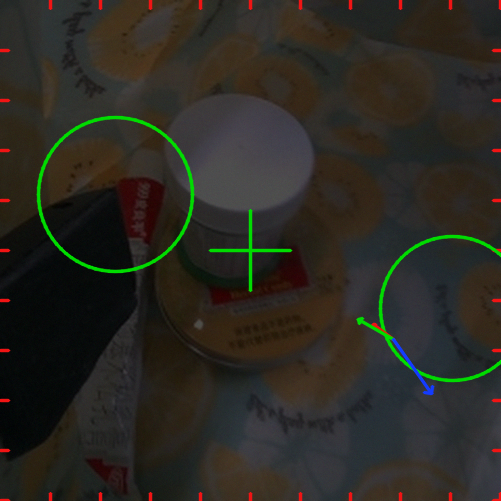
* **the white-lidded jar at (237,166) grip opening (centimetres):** 3.8
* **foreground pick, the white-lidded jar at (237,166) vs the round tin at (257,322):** white-lidded jar
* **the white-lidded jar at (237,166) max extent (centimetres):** 6.0
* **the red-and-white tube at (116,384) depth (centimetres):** 15.3
